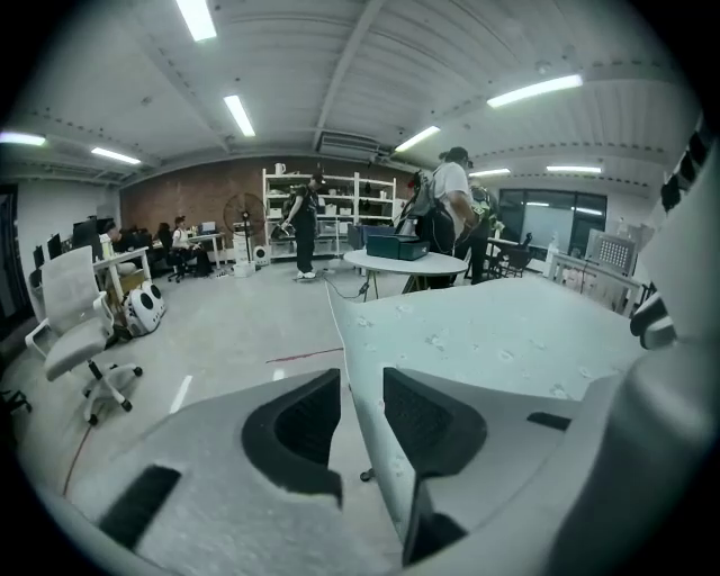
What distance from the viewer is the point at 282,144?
310.9 cm

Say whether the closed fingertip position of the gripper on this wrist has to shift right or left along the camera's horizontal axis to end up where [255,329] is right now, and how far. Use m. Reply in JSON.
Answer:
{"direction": "left", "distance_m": 0.906}

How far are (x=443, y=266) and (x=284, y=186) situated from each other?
4141 millimetres

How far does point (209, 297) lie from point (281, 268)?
1.475 m

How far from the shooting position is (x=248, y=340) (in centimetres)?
116.3

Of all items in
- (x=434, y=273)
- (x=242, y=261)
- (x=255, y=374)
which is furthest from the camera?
(x=242, y=261)

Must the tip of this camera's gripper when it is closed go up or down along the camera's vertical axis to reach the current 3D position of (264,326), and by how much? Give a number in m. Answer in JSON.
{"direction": "down", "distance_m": 0.304}

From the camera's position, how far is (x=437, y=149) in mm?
3286

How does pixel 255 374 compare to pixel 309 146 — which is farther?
pixel 309 146

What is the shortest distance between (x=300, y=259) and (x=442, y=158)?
212.4cm

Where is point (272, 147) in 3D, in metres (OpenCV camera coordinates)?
(-2.031, -3.223, 3.049)

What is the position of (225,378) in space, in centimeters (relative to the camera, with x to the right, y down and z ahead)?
(-82.1, 56.7, 80.0)

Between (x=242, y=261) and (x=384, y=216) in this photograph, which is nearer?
(x=242, y=261)

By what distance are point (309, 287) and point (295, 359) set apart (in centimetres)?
130.9

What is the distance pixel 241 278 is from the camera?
253.2cm

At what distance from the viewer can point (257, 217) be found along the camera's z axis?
333.5cm

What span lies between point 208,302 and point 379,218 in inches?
150.40

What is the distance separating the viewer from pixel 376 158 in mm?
3644

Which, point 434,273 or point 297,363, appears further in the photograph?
point 297,363

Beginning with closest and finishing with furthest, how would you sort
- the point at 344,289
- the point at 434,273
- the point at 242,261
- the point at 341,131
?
1. the point at 434,273
2. the point at 344,289
3. the point at 341,131
4. the point at 242,261

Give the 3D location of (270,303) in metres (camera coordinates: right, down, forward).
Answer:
(-1.003, 0.194, 1.772)

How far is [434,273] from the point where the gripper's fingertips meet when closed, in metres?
0.414

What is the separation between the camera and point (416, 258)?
62.5 cm

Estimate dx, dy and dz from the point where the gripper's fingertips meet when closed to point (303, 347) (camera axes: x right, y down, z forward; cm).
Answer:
(-41.7, 38.8, 104.2)

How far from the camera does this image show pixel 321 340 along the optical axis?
1.238 m

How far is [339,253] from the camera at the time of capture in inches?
145.75

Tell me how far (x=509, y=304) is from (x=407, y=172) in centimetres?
524.3
